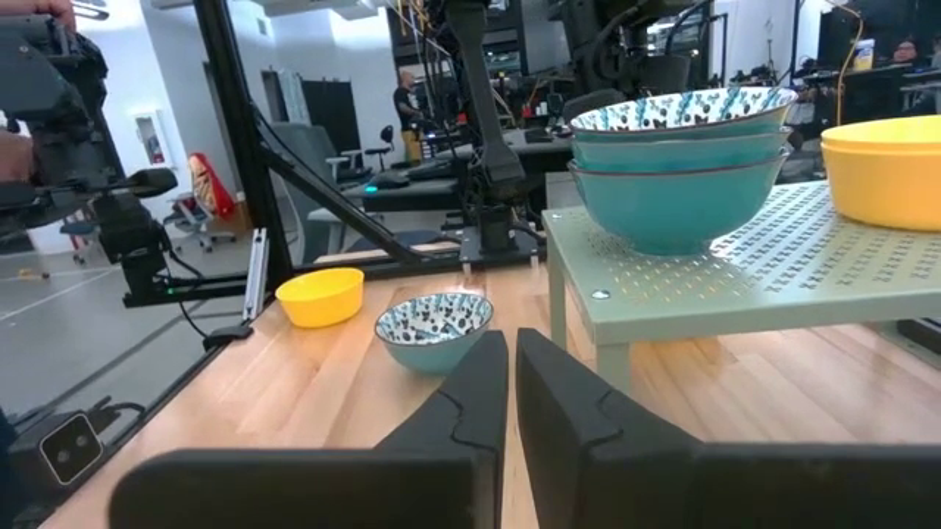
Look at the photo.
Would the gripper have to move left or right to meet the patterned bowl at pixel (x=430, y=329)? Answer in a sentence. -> With respect to the fingers, the patterned bowl at pixel (x=430, y=329) is located on the left.
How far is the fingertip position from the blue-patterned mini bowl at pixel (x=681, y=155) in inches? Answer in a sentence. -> Right now, the blue-patterned mini bowl at pixel (x=681, y=155) is 6.5 inches from the gripper tips.
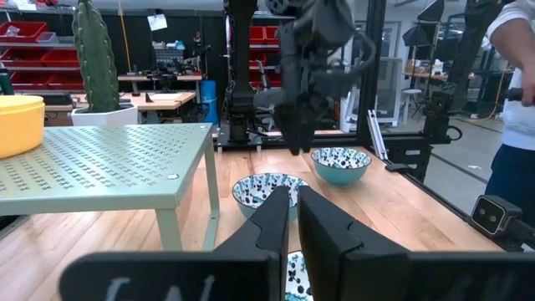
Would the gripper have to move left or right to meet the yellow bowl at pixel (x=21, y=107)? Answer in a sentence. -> With respect to the fingers, the yellow bowl at pixel (x=21, y=107) is located on the left.
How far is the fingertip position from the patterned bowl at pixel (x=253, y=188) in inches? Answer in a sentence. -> Right now, the patterned bowl at pixel (x=253, y=188) is 13.1 inches from the gripper tips.
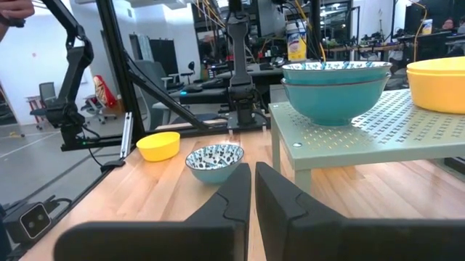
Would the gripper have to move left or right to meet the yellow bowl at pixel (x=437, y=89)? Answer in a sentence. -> With respect to the fingers, the yellow bowl at pixel (x=437, y=89) is located on the right.
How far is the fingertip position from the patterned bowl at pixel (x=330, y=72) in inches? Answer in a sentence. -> Right now, the patterned bowl at pixel (x=330, y=72) is 6.5 inches from the gripper tips.
